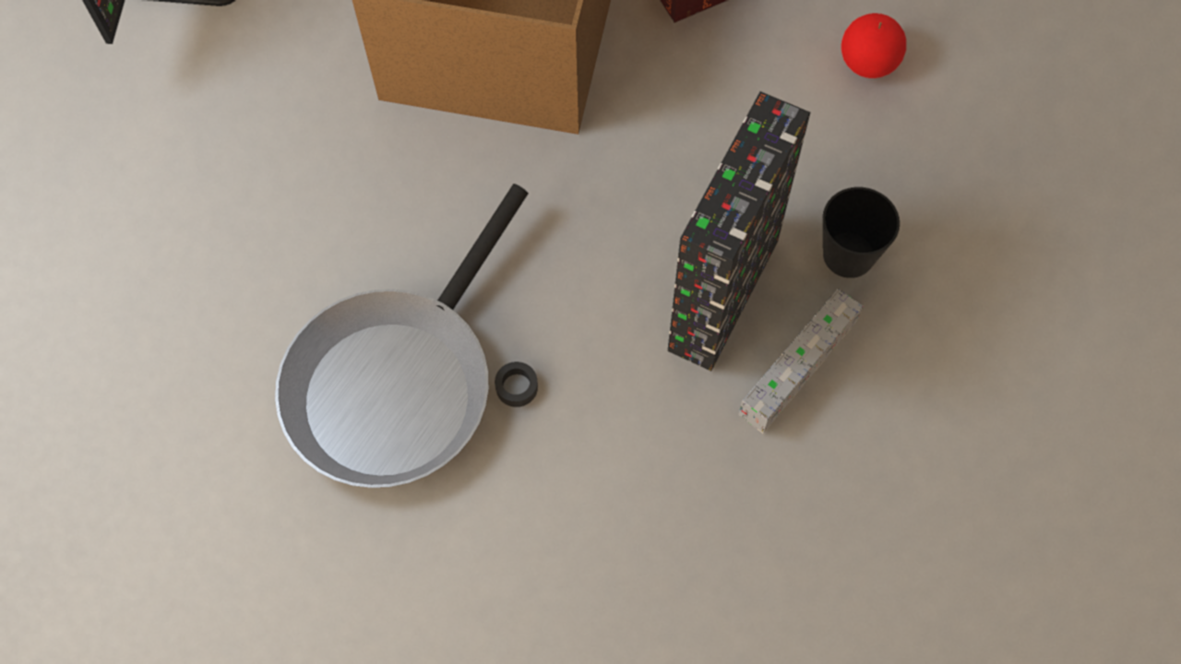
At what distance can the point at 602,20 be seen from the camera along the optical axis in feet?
5.825

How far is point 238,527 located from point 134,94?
0.601 metres

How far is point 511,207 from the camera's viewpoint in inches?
64.22

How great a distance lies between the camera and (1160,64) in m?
1.786

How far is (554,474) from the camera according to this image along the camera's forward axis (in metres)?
1.572

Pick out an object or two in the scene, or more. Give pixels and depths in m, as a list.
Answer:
- pan (389, 377): 1.616 m

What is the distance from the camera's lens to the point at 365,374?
1618mm

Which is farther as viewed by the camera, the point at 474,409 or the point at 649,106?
the point at 649,106

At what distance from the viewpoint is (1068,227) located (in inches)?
66.65

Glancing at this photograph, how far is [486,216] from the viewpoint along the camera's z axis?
5.593 ft

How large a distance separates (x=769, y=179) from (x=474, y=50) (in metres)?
0.429

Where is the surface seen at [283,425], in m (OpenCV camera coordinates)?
(-0.341, 0.104, 1.550)

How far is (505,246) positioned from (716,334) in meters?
0.311

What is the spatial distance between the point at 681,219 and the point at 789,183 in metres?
0.206

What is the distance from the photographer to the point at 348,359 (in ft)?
5.334

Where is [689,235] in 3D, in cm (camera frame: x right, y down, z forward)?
(9.7, -9.5, 136.7)

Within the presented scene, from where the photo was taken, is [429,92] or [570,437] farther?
[429,92]

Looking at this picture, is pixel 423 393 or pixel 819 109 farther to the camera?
pixel 819 109
